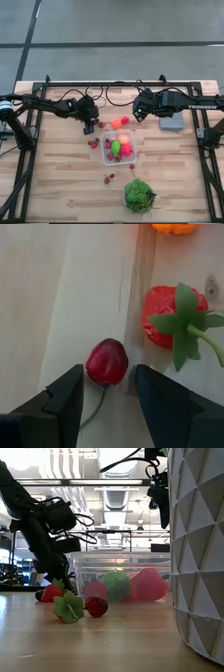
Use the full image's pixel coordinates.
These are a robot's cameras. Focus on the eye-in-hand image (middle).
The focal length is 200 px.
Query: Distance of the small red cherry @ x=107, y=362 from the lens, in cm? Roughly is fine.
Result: About 10 cm
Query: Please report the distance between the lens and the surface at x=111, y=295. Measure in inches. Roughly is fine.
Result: About 5 in
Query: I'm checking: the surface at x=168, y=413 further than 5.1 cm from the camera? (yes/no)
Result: Yes
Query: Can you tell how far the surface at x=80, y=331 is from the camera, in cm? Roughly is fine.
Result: About 12 cm
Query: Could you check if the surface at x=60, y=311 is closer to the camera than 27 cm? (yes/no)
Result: Yes
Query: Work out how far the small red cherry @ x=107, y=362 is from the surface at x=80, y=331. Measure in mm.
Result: About 28 mm
